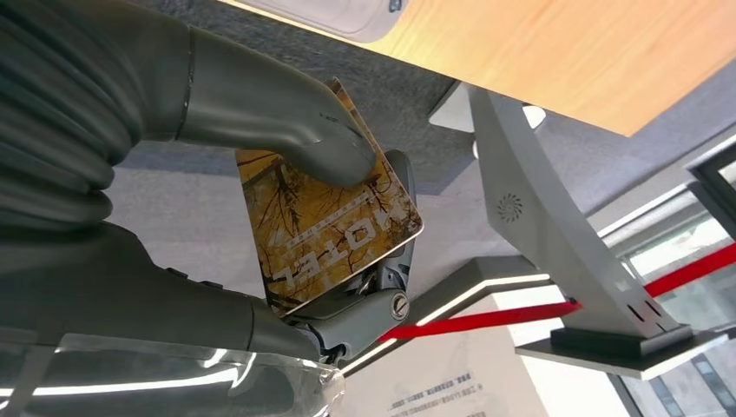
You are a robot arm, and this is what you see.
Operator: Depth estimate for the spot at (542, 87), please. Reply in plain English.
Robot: Along the camera's viewing axis, the spot at (542, 87) is 35.6 centimetres out.
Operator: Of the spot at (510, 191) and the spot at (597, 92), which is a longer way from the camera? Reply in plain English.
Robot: Of the spot at (510, 191) and the spot at (597, 92), the one farther from the camera is the spot at (510, 191).
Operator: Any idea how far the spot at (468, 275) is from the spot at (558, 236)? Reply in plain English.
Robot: Measured in 3D, the distance from the spot at (468, 275) to the spot at (558, 236) is 233.0 centimetres.
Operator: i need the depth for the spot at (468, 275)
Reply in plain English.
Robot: The z-distance from the camera to the spot at (468, 275) is 334.8 centimetres.
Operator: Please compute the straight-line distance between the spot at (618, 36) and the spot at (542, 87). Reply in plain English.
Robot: The spot at (618, 36) and the spot at (542, 87) sit about 7.1 centimetres from each other.
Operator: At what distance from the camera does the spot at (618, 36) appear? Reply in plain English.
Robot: Measured from the camera, the spot at (618, 36) is 32.9 centimetres away.
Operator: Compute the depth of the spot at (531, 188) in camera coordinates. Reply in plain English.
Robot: The spot at (531, 188) lies at roughly 117.9 centimetres from the camera.
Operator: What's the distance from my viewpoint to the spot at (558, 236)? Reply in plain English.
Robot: Along the camera's viewing axis, the spot at (558, 236) is 109.6 centimetres out.
